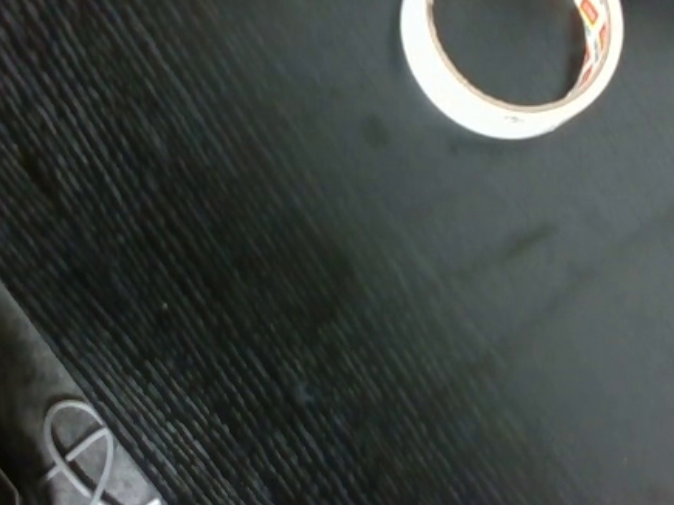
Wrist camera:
Q1. What distance is the point at (429, 292) from the camera at (millimetres)? Tell me briefly.
A1. Depth: 406 millimetres.

Q2. Distance of the point at (429, 292) relative to the point at (518, 175) (millimetres)? Tell me briefly.
A2. They're about 69 millimetres apart.

Q3. Is the point at (199, 374) nearer the camera than the point at (615, 189), or is it the reverse? Tell me briefly.
A3. The point at (199, 374) sits closer.

Q4. How far is the point at (665, 377) from me, looking through this camera (millimetres)? Tell me briefly.
A4. Roughly 426 millimetres.

